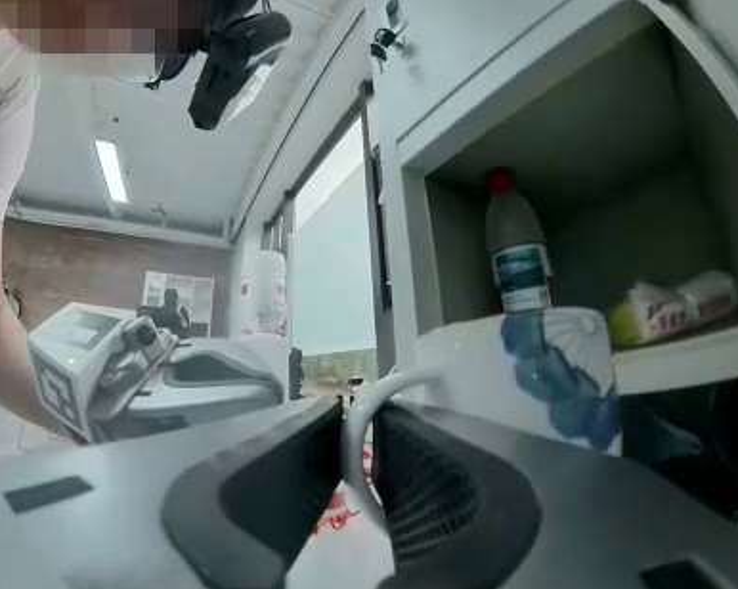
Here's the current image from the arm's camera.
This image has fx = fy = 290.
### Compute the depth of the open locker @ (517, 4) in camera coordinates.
0.14 m

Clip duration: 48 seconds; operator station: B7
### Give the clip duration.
48 seconds

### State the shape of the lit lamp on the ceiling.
The ceiling lamp is a long, narrow rectangle.

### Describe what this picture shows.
A gripper with dark jaws is at the handle of a white mug with a blue pattern, beside an open cabinet holding a bottle and a crumpled package, with another grey and white device and part of a person on the left.

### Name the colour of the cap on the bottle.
The bottle's cap is red.

